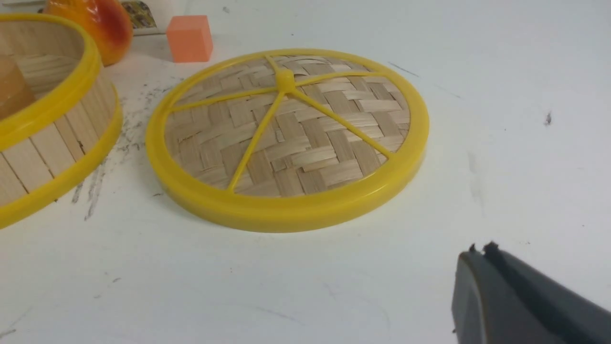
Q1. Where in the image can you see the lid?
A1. 305,143

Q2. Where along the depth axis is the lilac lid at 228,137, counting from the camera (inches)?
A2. I can't tell, because I don't see any lilac lid.

